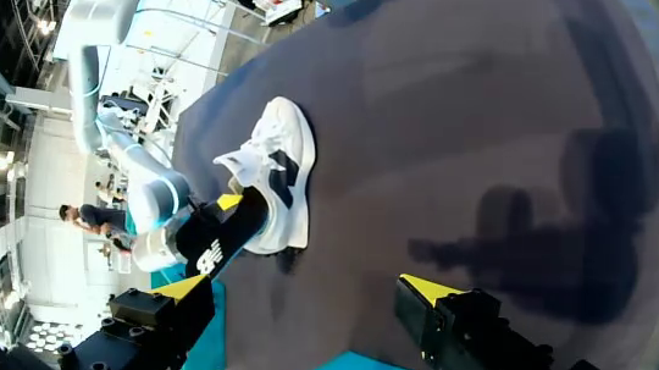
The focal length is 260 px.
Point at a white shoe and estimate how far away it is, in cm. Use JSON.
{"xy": [273, 163], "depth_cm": 42.1}
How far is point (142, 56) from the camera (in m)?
3.604
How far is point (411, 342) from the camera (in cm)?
28.1
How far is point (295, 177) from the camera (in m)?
0.441
